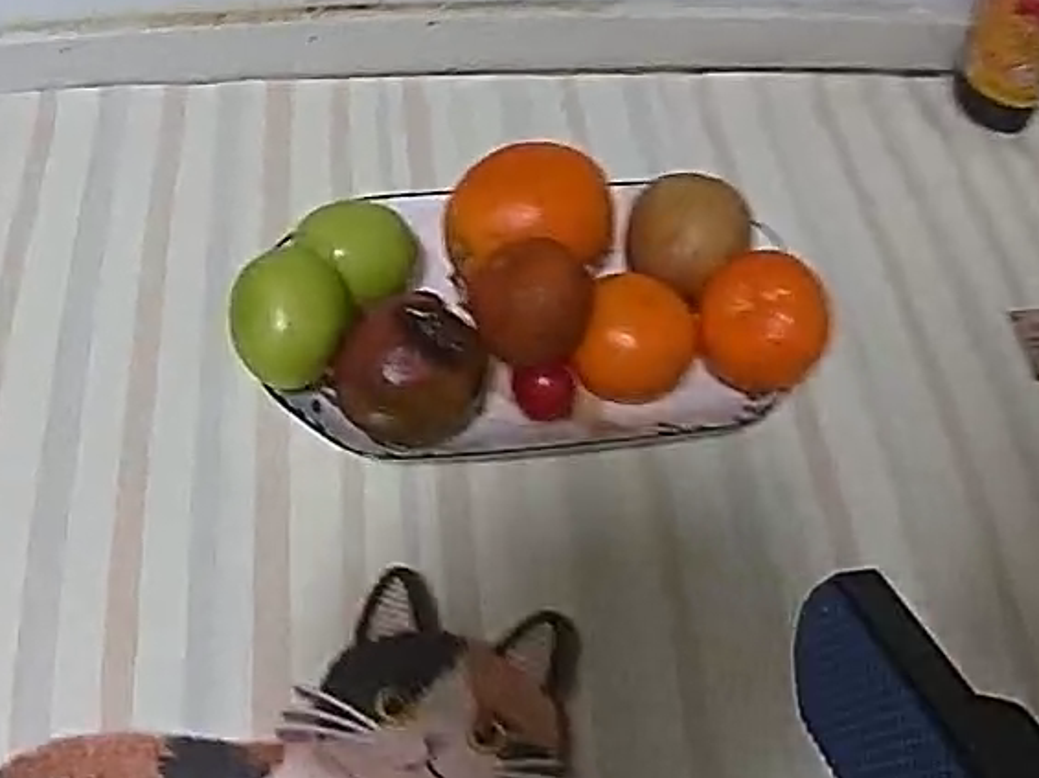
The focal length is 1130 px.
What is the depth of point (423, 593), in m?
0.474
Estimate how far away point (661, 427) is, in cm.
50.6
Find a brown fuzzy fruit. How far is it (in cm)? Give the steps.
Location: (528, 291)
Opposite edges: (505, 246), (563, 361)
Span in pixels = √((563 - 505)² + (361 - 246)²) = 129 px
True span ≈ 5.6 cm
Depth = focal length × true span / span in pixels = 1130 × 5.6 / 129 = 49.1 cm
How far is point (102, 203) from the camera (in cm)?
62.7
